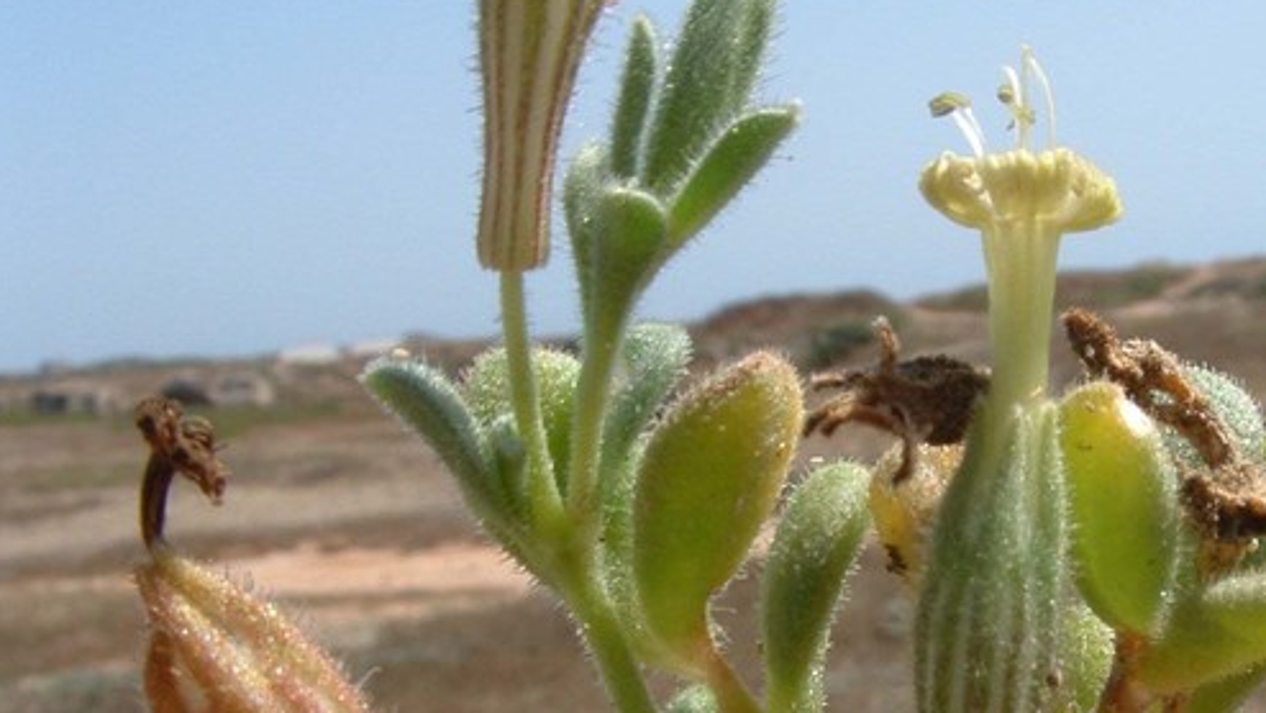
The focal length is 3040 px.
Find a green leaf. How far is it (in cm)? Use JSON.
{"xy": [711, 493], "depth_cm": 11.8}
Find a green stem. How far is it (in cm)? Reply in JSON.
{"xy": [529, 409], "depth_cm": 12.2}
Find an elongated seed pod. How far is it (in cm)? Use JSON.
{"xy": [980, 701], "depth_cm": 11.0}
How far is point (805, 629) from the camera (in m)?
0.125
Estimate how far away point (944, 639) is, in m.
0.110
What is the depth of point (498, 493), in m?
0.122
